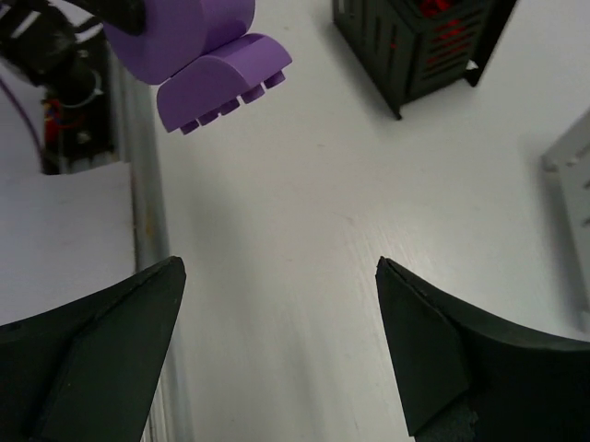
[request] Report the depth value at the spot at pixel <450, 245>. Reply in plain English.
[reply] The spot at pixel <450, 245> appears at a camera distance of 377 mm.
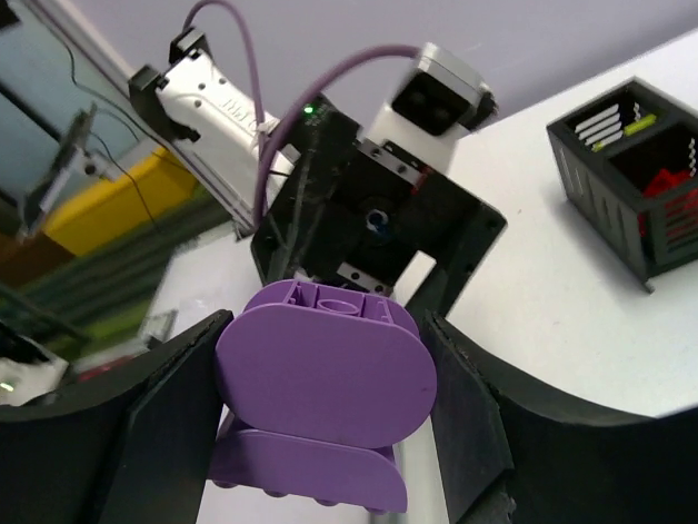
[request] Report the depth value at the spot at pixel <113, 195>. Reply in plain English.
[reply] The spot at pixel <113, 195> appears at a camera distance of 3395 mm.
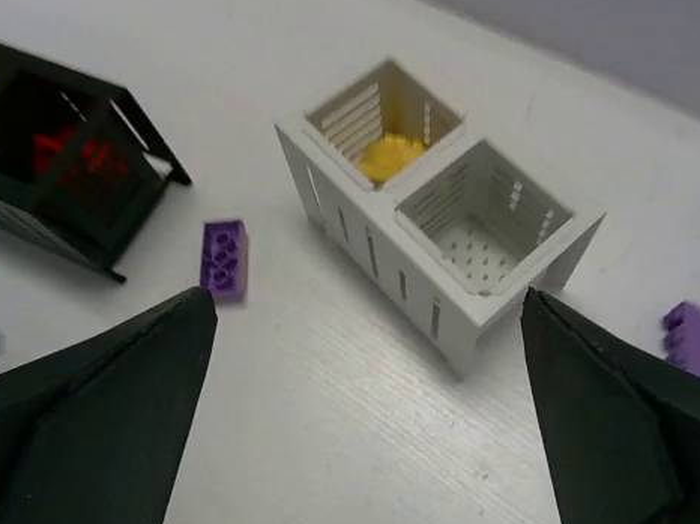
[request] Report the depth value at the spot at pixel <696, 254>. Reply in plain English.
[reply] The spot at pixel <696, 254> appears at a camera distance of 448 mm.
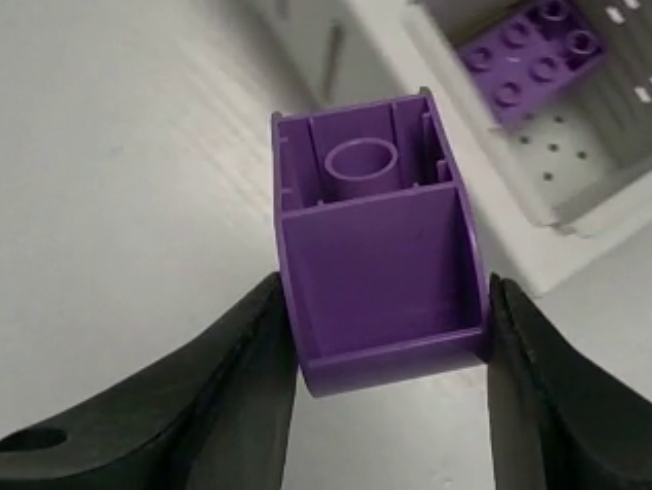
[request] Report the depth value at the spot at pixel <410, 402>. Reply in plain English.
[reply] The spot at pixel <410, 402> appears at a camera distance of 330 mm.
